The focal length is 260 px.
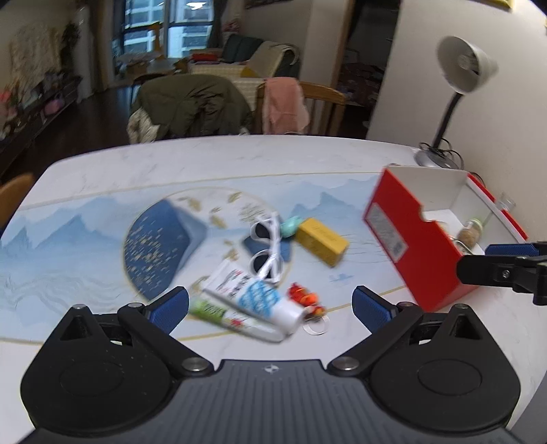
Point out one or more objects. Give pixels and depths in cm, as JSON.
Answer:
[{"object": "orange keychain", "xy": [305, 301], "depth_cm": 28.6}, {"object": "white tube", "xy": [253, 305], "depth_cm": 26.7}, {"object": "yellow box", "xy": [321, 240], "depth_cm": 34.1}]

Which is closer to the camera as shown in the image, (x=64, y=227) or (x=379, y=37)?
(x=64, y=227)

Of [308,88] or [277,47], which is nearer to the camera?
[308,88]

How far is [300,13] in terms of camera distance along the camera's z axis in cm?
160.4

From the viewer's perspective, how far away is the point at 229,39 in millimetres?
3361

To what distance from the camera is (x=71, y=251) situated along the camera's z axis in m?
0.303

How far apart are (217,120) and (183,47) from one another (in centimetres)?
388.0

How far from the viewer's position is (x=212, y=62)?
2.472 metres

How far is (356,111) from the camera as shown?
325.8 centimetres

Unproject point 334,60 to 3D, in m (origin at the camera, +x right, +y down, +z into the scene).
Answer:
(0.549, -1.440, 1.822)

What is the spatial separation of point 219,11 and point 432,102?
4377mm

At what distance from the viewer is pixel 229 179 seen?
1.546ft

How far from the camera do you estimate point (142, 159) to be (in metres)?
0.494

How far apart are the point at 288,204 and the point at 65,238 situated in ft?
1.273

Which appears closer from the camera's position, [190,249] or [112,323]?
[112,323]

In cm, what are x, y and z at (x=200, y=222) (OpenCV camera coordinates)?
(-10.7, -0.8, 38.1)

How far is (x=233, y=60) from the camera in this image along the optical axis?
9.491ft

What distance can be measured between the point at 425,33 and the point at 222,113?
1025mm
